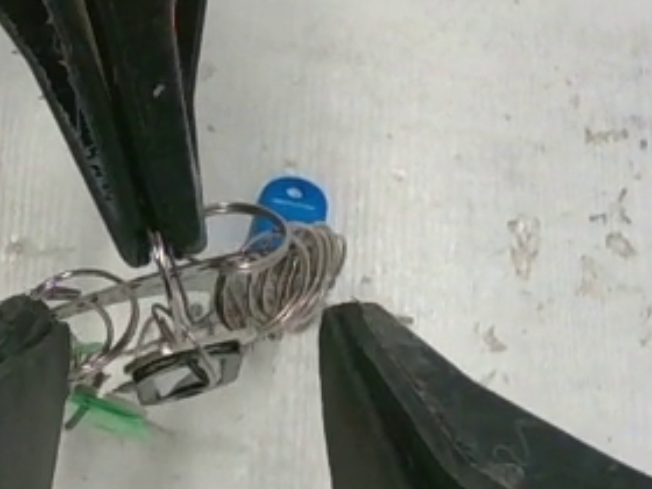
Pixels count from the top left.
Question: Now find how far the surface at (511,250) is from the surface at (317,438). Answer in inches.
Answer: Close to 4 inches.

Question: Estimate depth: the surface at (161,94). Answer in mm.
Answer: Depth: 150 millimetres.

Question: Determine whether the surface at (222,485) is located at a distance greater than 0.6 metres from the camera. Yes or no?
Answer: No.

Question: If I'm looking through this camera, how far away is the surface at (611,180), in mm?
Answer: Maybe 357 millimetres.

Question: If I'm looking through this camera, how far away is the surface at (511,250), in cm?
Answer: About 35 centimetres.

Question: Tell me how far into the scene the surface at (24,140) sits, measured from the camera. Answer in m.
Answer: Somewhere near 0.33 metres.

